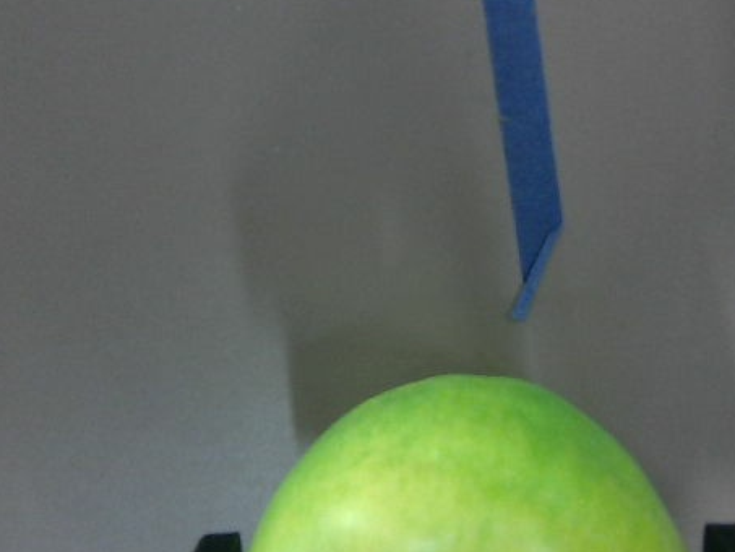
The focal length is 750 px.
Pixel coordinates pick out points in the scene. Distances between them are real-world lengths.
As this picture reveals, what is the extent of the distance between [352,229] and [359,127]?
21 millimetres

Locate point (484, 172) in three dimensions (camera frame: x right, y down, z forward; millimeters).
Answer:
(24, -21, 154)

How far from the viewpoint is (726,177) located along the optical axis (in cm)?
14.8

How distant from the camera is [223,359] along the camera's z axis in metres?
0.169

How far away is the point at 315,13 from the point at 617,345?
9.3 cm

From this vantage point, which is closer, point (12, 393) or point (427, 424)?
point (427, 424)

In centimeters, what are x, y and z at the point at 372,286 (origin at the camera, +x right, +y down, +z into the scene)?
(0.1, 0.2, 16.2)

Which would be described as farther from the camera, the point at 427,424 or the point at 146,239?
the point at 146,239

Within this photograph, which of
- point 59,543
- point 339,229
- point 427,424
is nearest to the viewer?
point 427,424

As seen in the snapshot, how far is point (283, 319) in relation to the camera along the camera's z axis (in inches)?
6.52

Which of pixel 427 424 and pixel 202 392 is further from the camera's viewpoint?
pixel 202 392

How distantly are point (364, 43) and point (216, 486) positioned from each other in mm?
104

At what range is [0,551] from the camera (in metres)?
0.187

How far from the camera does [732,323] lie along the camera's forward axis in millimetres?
154

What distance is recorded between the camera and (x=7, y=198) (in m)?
0.167

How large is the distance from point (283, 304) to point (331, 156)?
0.110ft

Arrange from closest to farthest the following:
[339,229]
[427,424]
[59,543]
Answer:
[427,424]
[339,229]
[59,543]

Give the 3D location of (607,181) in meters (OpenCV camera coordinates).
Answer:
(0.049, -0.019, 0.151)

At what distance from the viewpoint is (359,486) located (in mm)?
131

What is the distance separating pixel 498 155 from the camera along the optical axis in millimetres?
153

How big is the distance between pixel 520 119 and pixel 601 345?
0.166 feet

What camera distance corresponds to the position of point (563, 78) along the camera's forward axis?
0.148 metres

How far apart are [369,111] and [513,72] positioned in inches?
1.18
